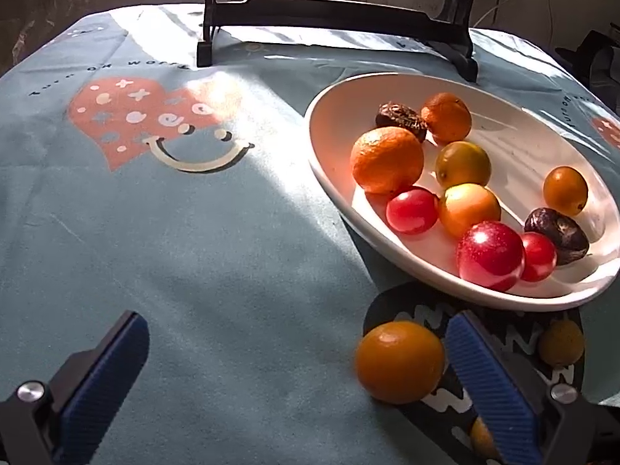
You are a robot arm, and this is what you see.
Does the part of the black stand at (448, 36) fall inside the right half of the frame? yes
If one sentence says the black stand at (448, 36) is not left of centre and another says the black stand at (448, 36) is not right of centre, which sentence is wrong, the second or the first? the second
